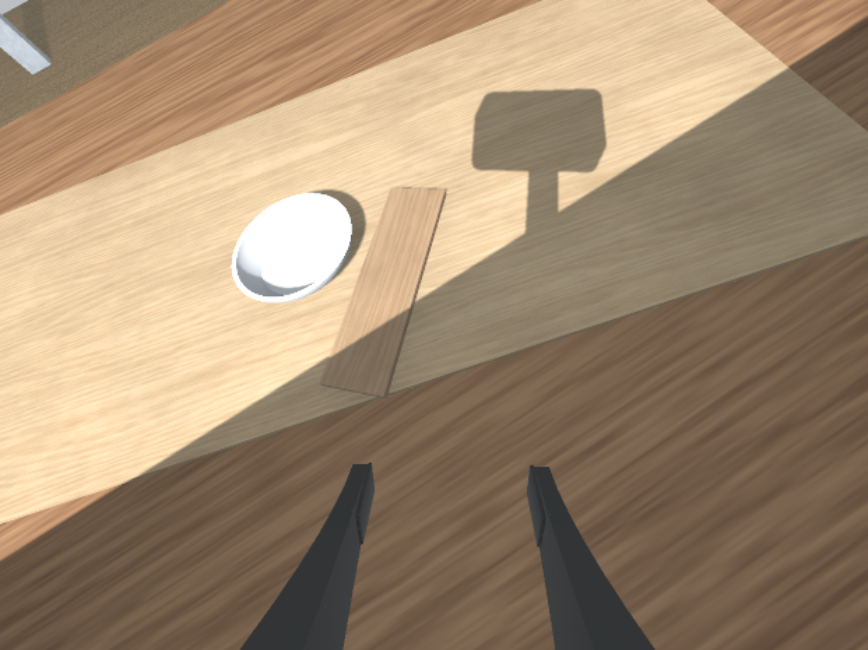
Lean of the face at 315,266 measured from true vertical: 90 degrees
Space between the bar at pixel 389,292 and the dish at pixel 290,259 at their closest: 0.9 cm
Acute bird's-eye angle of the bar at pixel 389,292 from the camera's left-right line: 76 degrees
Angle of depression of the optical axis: 62 degrees
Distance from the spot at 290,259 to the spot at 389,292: 6.8 cm
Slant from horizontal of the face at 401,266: 0 degrees
